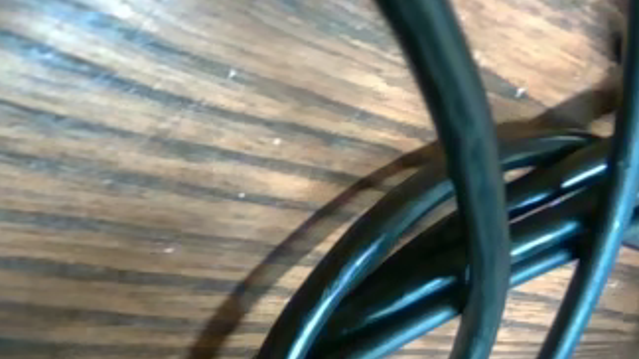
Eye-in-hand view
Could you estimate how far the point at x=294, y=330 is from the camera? About 82 mm from the camera.
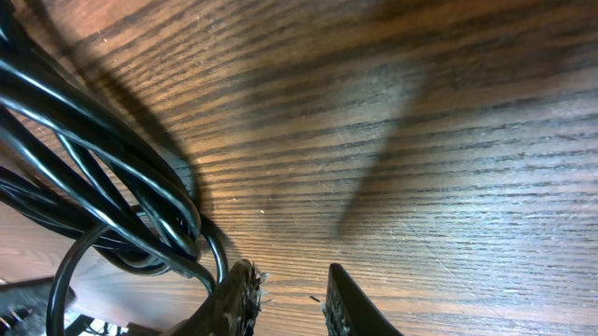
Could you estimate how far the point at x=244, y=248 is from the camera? About 129 mm from the camera.
